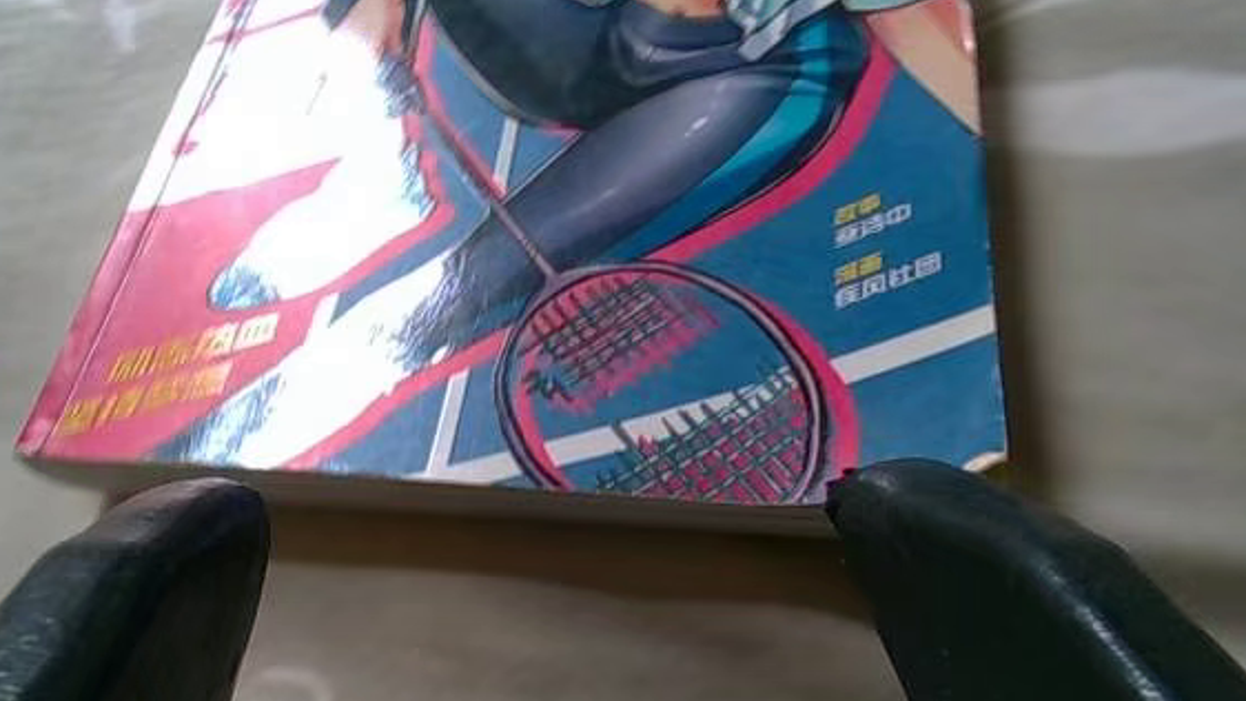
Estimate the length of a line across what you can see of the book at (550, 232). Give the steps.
Actual size ≈ 14.2 cm
Endpoints: (118, 232), (985, 232)
Size in the image = 985 - 118 = 867 px
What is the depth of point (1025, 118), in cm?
13.5
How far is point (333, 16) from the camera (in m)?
0.17
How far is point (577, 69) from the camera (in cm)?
14.7
